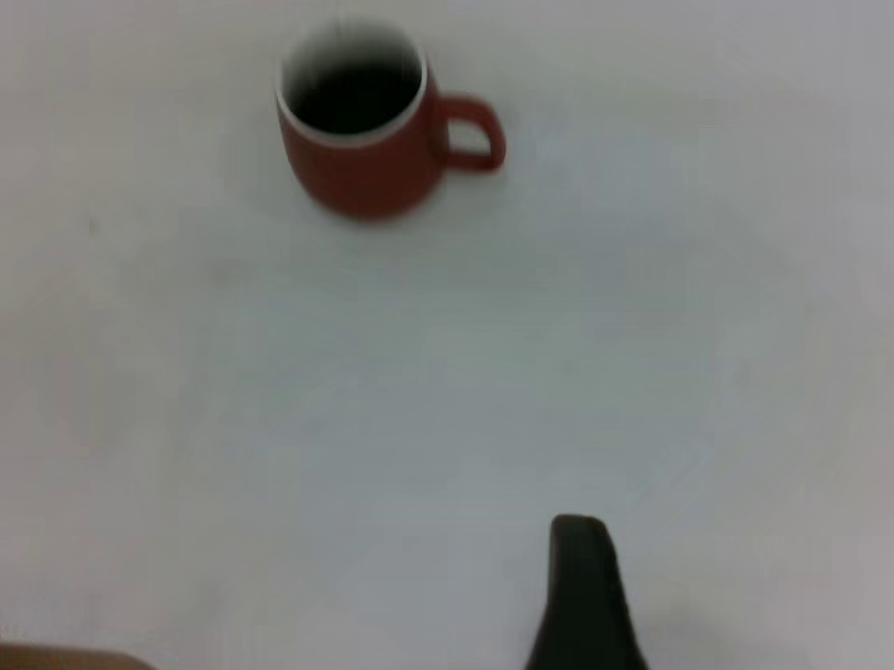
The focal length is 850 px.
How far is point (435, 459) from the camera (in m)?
0.461
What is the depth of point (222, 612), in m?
0.437
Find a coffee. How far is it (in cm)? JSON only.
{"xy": [352, 99], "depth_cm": 51.4}
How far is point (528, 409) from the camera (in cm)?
46.9
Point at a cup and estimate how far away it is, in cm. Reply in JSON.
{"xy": [365, 138], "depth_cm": 44.3}
